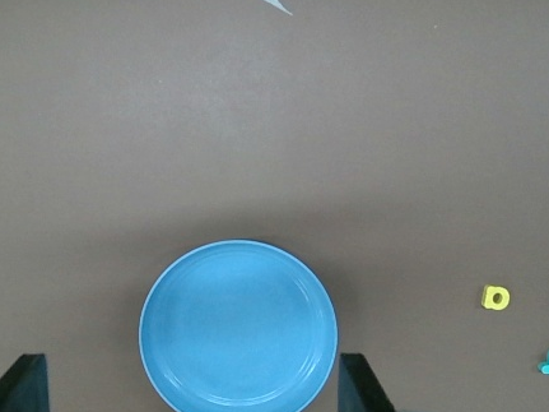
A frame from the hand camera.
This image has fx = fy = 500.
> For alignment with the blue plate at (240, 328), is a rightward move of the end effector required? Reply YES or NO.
YES
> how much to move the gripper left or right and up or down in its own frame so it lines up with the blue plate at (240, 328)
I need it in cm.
right by 2.5cm, then down by 12.2cm
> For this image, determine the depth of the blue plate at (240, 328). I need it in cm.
50.8cm
